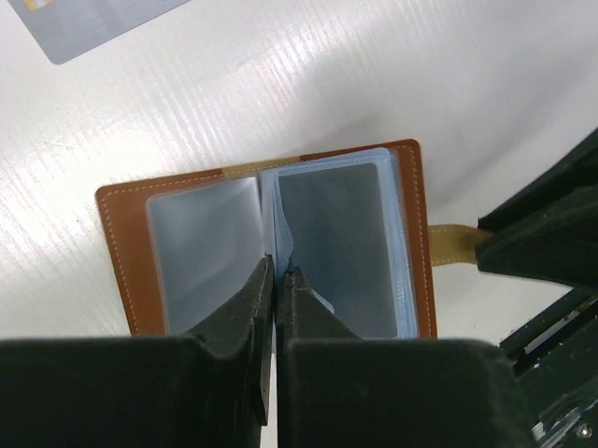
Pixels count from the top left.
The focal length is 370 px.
Query: A point further along the ray from the light-blue inner leaf @ <282, 225> past the silvery card @ <94, 22> lies on which side of the silvery card @ <94, 22>, right or left?
Result: left
Query: Which direction, right or left in the image, do you nudge the light-blue inner leaf @ <282, 225> to move it farther from the silvery card @ <94, 22>?
Result: right
